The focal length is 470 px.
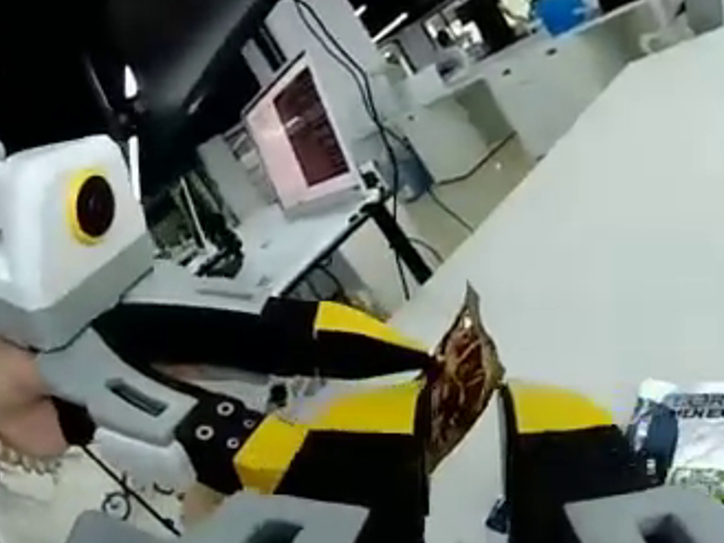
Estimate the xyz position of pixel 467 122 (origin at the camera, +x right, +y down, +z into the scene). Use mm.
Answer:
(871, -1251, 3683)

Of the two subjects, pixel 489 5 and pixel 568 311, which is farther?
pixel 489 5

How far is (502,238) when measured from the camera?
0.619 meters

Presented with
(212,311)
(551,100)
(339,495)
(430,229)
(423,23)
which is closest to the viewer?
(339,495)

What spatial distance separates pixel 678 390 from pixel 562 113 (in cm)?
271.3

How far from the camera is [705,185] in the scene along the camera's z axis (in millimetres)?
378

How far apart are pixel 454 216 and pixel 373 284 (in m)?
1.180

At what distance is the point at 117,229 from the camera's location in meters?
0.170

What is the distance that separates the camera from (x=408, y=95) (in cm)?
363.2

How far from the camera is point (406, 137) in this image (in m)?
3.828

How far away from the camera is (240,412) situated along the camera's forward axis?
137 mm

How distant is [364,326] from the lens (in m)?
0.189

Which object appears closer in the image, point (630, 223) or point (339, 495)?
point (339, 495)

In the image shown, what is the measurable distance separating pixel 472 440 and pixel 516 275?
0.757 feet

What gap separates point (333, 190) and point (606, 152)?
1.433ft

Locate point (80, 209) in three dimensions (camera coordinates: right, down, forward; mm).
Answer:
(-104, -16, 146)

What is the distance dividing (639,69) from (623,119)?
32.0 centimetres

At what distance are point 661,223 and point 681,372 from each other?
0.202 m

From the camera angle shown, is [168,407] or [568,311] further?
[568,311]

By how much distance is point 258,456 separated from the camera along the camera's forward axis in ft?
0.407

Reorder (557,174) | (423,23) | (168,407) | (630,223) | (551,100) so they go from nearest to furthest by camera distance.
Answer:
(168,407) < (630,223) < (557,174) < (551,100) < (423,23)

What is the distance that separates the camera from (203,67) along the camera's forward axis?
676 millimetres

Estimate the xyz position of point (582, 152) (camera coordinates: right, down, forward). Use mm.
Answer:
(355, -188, 676)
